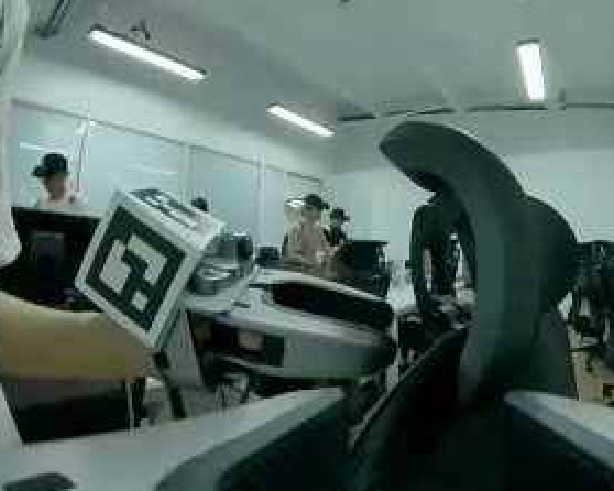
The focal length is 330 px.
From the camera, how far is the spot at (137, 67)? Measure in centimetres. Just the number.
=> 362
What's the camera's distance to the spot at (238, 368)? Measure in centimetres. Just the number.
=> 20
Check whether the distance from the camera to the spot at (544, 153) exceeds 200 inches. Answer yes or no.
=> No.
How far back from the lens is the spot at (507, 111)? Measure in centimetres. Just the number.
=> 390
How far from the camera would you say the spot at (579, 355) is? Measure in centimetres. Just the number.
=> 229
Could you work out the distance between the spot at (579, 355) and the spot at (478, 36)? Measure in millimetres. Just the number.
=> 3363
